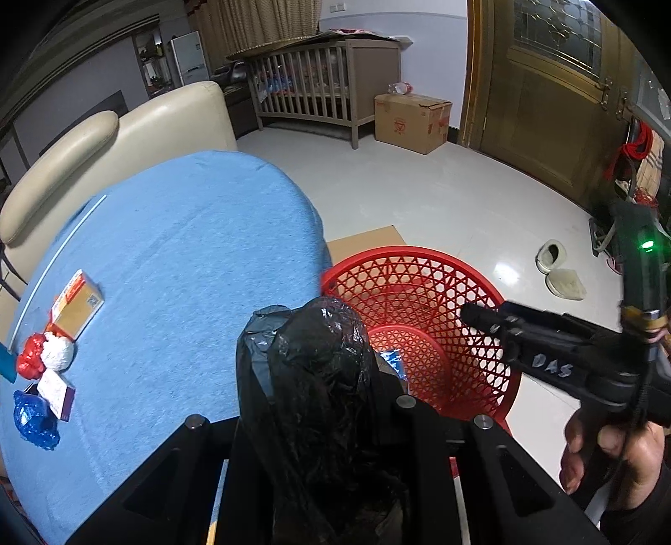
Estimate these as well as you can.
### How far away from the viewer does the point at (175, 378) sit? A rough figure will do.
Roughly 0.18 meters from the viewpoint.

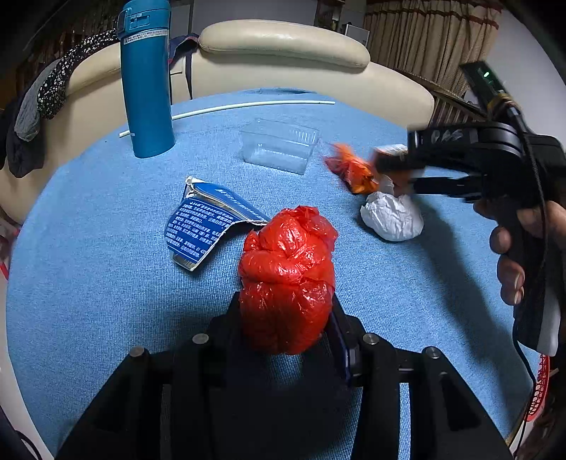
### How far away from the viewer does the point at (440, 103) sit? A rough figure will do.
Roughly 1.31 meters from the viewpoint.

